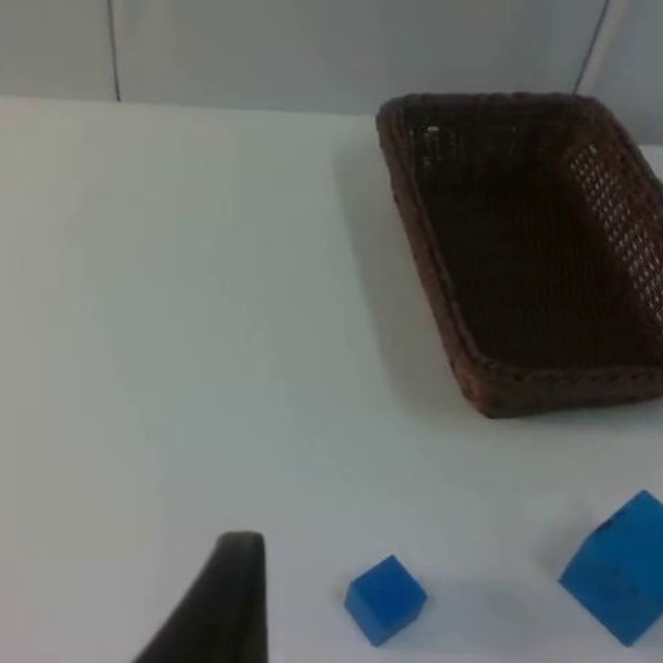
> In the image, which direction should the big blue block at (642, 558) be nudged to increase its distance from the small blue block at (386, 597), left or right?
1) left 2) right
2
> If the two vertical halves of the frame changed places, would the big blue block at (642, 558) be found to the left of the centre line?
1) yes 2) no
1
